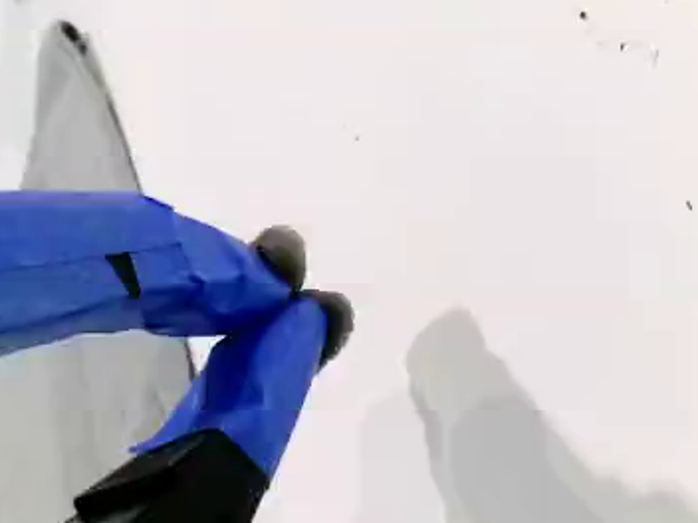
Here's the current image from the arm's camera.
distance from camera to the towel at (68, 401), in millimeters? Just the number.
343
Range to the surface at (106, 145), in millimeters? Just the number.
350
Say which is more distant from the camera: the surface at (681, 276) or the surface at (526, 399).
surface at (526, 399)
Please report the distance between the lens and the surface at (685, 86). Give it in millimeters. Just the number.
118
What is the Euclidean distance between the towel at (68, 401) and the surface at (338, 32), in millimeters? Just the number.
202
